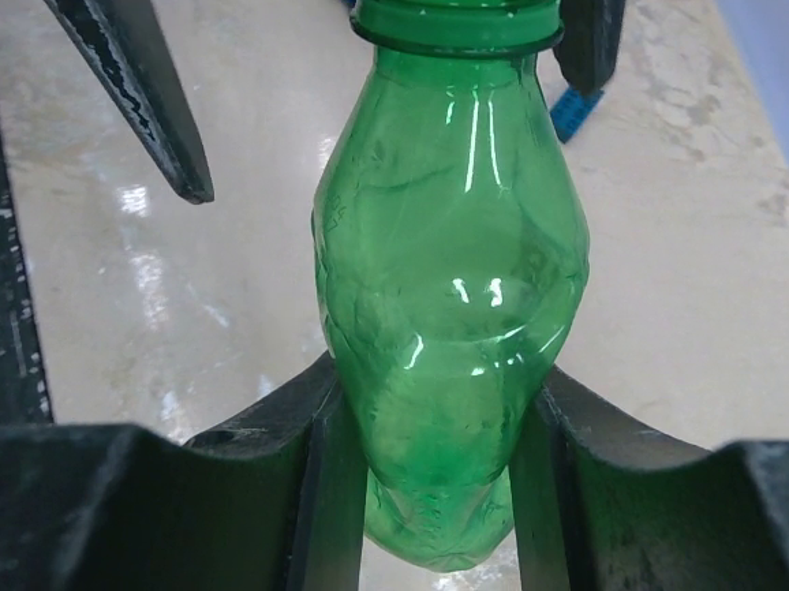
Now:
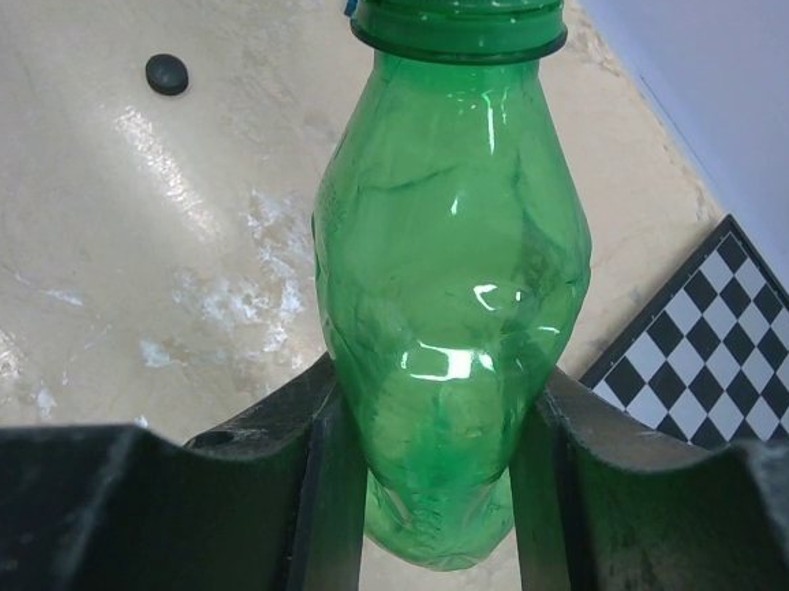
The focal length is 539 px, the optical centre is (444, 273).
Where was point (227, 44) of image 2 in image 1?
hidden
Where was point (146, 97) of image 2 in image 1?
hidden
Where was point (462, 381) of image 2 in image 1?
moved
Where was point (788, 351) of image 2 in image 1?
out of view
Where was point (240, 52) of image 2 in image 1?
hidden
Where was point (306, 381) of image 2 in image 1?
on the gripper
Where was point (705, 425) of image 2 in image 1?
out of view
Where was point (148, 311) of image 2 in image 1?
[276, 350]
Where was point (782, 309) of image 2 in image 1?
out of view
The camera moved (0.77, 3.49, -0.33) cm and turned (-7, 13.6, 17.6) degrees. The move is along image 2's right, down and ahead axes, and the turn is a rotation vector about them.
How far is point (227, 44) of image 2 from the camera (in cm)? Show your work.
Match in image 1: hidden, so can't triangulate
Depth ≈ 44.4 cm
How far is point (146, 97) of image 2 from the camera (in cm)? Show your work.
Match in image 1: hidden, so can't triangulate
Depth ≈ 41.1 cm
